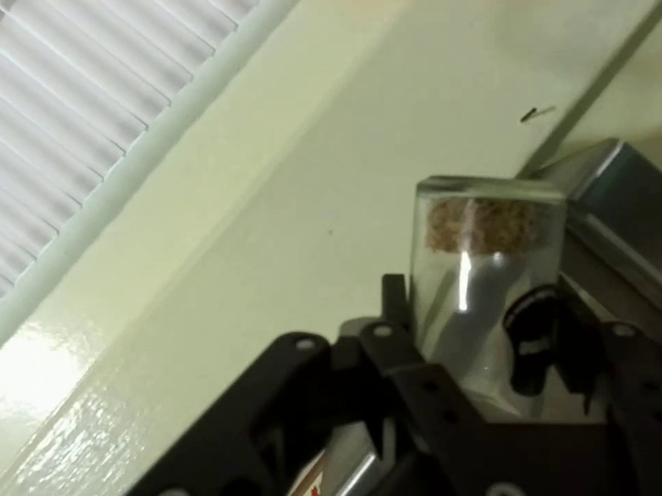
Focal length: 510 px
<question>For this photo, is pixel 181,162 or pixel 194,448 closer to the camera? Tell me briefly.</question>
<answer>Pixel 194,448, by the look of it.</answer>
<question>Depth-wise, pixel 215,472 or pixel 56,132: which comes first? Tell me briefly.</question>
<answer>Pixel 215,472, it seems.</answer>
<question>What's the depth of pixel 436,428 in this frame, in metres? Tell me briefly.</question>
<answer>Roughly 0.083 meters from the viewpoint.</answer>
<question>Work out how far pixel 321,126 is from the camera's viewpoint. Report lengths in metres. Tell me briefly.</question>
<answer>Somewhere near 0.226 meters.</answer>
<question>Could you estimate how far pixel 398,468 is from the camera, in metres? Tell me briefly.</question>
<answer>Roughly 0.085 meters from the viewpoint.</answer>
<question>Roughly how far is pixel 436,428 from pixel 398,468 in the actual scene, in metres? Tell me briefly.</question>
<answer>Straight line: 0.010 meters.</answer>
